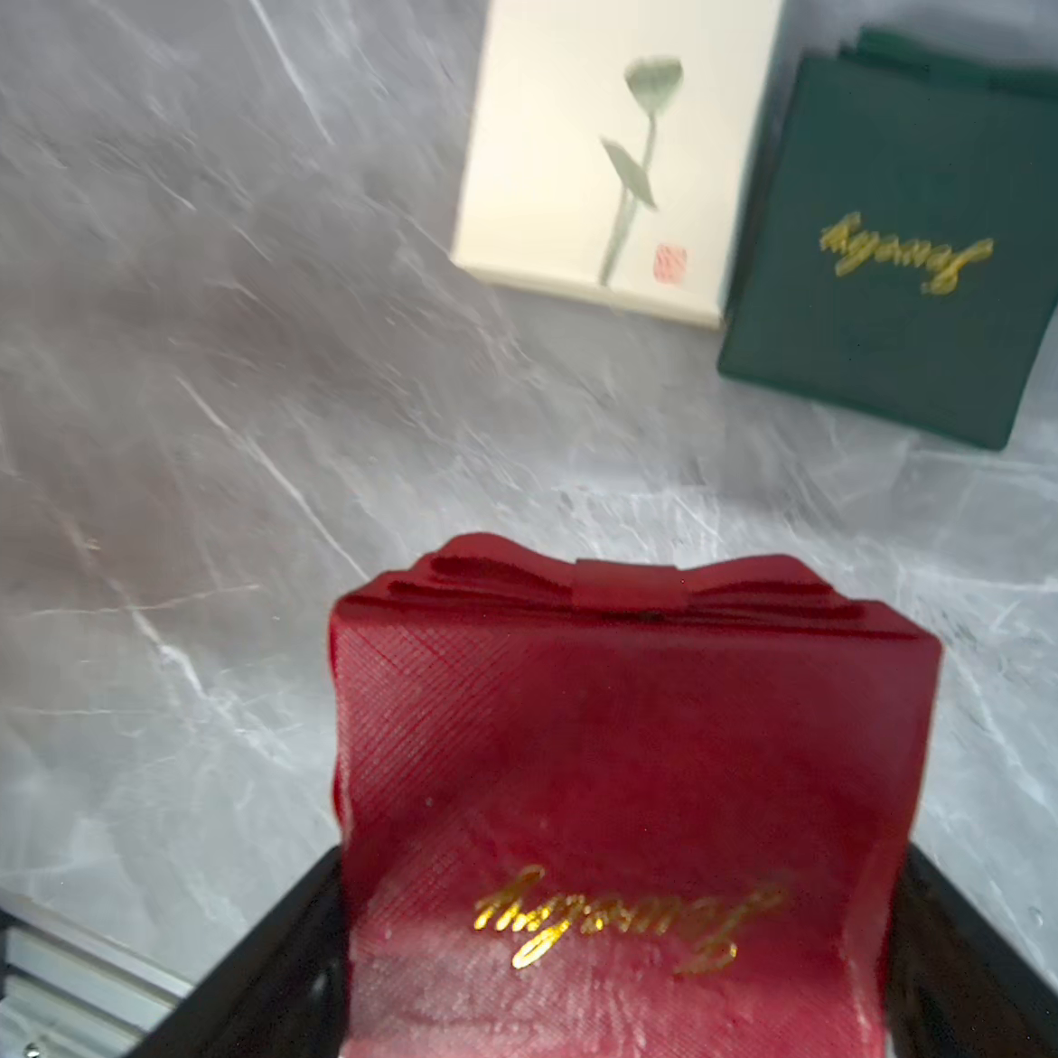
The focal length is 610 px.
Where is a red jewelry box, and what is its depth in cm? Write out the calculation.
Location: (550, 765)
Edges: (338, 809), (912, 809)
Apparent size = 912 - 338 = 574 px
Actual size ≈ 7.4 cm
Depth = focal length * actual size / apparent size = 610 * 7.4 / 574 = 7.9 cm
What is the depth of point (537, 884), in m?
0.078
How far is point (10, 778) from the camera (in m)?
0.318
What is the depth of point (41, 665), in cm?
30.3
